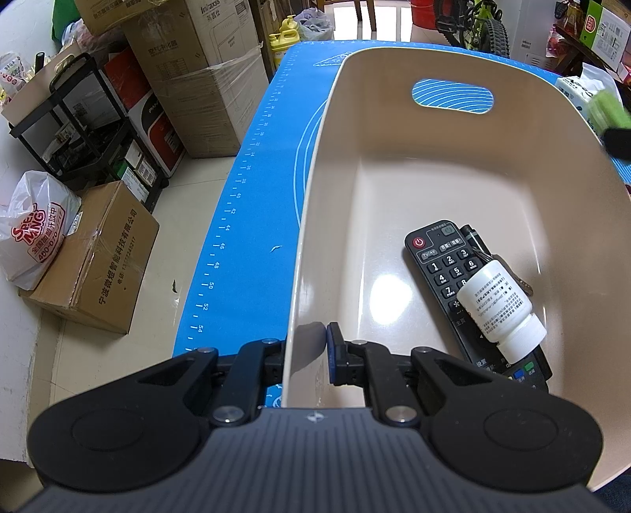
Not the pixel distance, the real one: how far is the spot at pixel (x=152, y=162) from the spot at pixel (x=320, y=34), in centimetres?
114.3 centimetres

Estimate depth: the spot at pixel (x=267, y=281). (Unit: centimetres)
24.3 centimetres

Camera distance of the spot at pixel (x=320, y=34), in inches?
50.5 inches

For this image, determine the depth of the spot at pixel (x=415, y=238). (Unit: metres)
0.220 metres

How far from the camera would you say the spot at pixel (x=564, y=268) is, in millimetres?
181 millimetres

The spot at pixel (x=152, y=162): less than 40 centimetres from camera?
no

